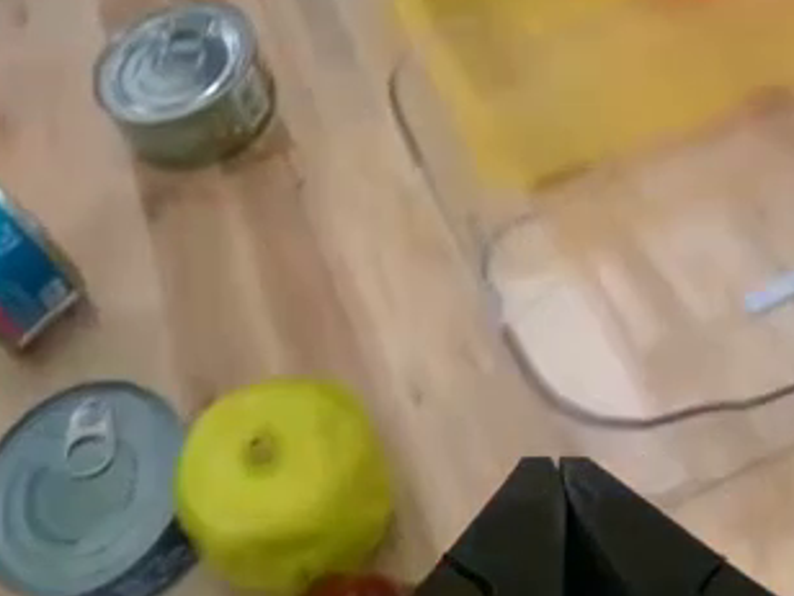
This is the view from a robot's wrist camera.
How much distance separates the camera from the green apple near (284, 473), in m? 0.271
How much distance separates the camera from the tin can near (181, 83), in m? 0.412
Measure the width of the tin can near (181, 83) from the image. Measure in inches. 3.0
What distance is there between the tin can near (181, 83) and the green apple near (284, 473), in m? 0.237
